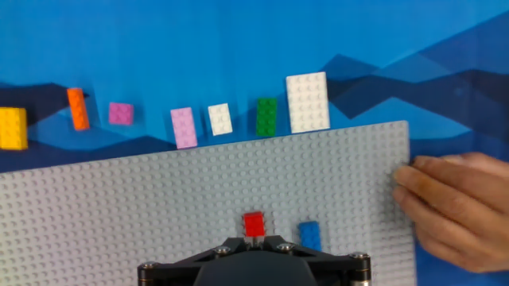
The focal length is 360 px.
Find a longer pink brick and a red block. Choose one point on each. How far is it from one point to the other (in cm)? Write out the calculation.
Longer pink brick: pixel (183, 120), depth ≈ 29.7 cm
Red block: pixel (253, 218), depth ≈ 31.1 cm
Difference in the image plane ≈ 10.2 cm
Depth difference = 31.1 − 29.7 = 1.4 cm
Distance = √(difference in the image plane² + depth difference²) = √(10.2² + 1.4²) = 10.3 cm
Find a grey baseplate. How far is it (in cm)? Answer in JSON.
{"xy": [101, 215], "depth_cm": 31.3}
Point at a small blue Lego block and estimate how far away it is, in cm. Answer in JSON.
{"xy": [308, 227], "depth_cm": 31.3}
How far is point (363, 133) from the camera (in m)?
0.315
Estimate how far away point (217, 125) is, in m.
0.299
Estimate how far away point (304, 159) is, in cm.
31.6
